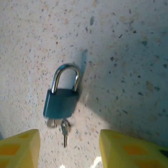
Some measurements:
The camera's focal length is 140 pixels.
- gripper axis vs the key at <65, 132>: inside 4 centimeters? Reply YES or NO.
- YES
- By how much, and which way, is the padlock at <60, 102> off to the side of the gripper? (Unit: cm) Use a full sentence.
- Measured left/right from the fingertips, the padlock at <60, 102> sits 0.7 centimeters to the left.
- Guess how far the padlock at <60, 102> is from the lens. (Unit: cm) Use a full sentence.
- From the viewpoint of this photo, the padlock at <60, 102> is 10.4 centimeters away.
- Which one, up or down in the camera frame, makes the tool point straight at the padlock at <60, 102>? Use a full sentence.
- From the wrist cam's viewpoint, getting the tool on the padlock at <60, 102> means going up.
- The key at <65, 132> — how far ahead of the fingertips along the approach axis? (Unit: cm) Use a full sentence.
- Along where the gripper points, the separation between its tips and the key at <65, 132> is 3.0 centimeters.
